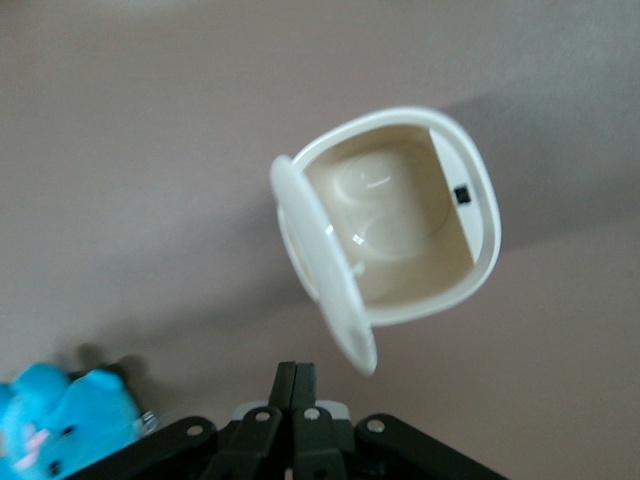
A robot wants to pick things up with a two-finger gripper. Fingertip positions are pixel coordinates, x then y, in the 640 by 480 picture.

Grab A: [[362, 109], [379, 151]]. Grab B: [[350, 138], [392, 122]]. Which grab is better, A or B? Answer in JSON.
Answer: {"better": "A", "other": "too_narrow"}

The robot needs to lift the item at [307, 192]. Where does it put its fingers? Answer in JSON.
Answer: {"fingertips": [[415, 197], [512, 157]]}

